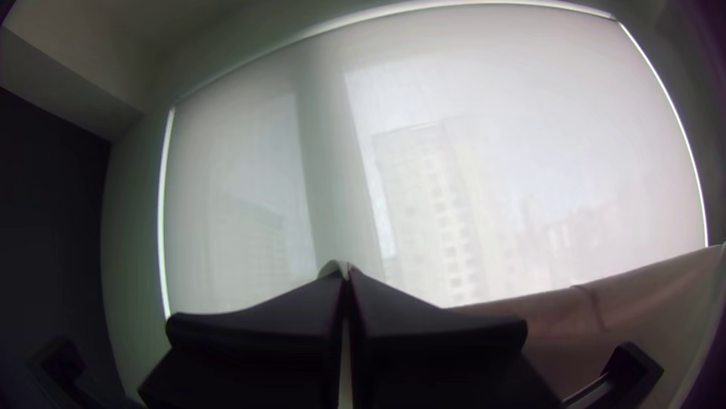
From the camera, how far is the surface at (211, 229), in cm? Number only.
62.3
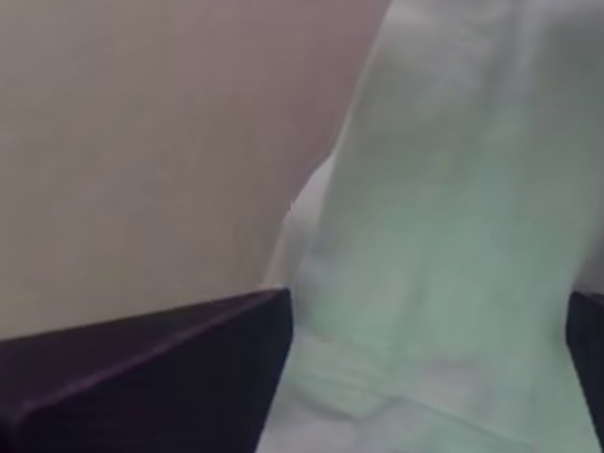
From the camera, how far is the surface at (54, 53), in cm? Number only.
15.1
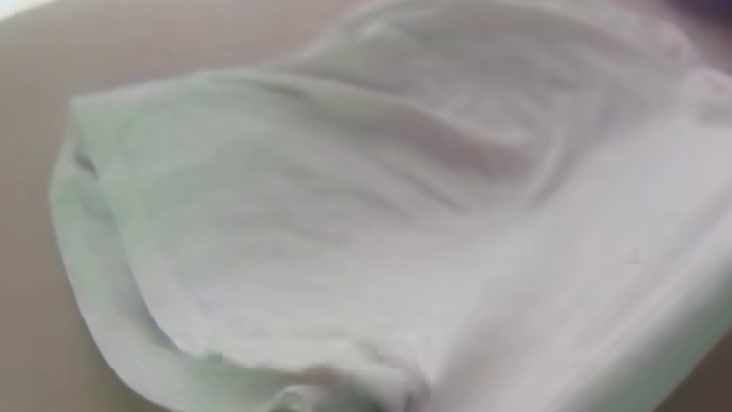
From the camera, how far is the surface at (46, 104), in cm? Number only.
37.2
